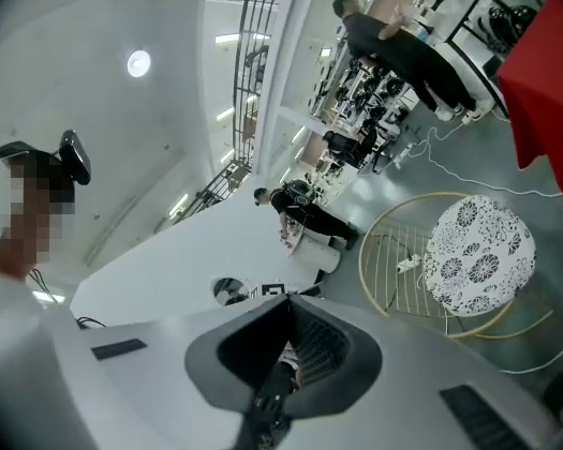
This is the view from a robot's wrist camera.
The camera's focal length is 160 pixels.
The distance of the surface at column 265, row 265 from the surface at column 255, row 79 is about 3.95 m.
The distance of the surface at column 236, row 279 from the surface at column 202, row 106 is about 4.65 m.
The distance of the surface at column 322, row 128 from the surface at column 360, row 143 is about 0.93 m.
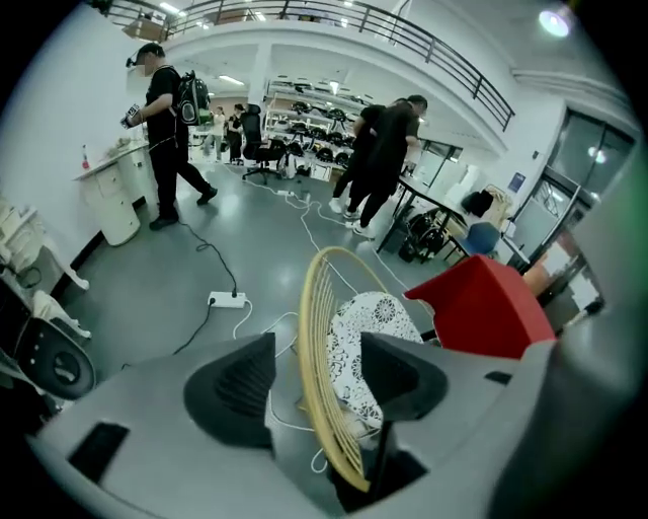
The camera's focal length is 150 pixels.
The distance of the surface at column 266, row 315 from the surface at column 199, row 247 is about 0.81 m.
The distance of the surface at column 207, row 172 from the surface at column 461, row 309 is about 3.51 m.
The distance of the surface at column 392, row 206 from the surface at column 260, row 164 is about 2.50 m.
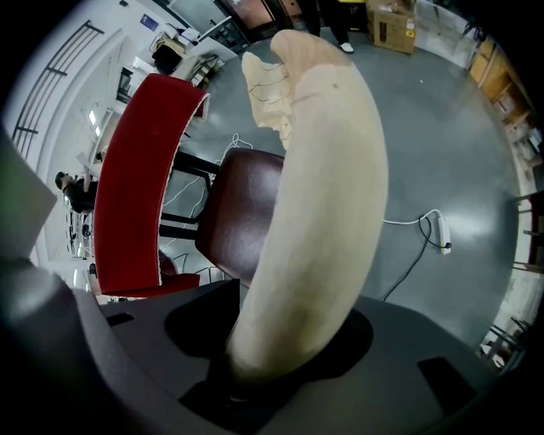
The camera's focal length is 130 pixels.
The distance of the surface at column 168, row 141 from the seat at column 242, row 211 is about 0.32 m.
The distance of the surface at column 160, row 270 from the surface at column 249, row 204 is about 0.39 m.
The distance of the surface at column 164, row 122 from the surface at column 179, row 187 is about 1.26 m.
